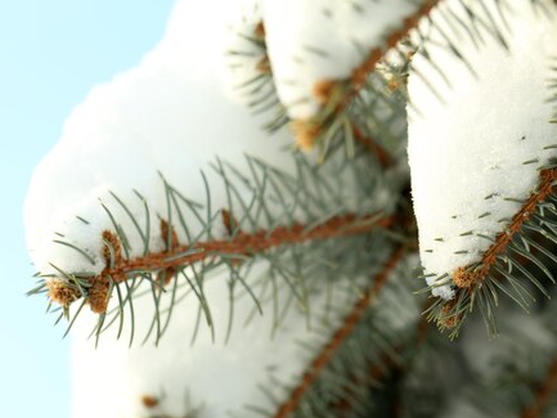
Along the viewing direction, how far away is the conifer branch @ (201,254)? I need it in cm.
47.4 centimeters
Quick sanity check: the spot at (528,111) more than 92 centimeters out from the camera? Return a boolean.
false
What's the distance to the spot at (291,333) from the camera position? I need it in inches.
21.8 inches
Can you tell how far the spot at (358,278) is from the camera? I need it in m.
0.549 meters
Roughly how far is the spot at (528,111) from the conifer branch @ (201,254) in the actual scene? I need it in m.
0.131 meters
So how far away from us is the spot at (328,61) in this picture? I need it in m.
0.433 meters
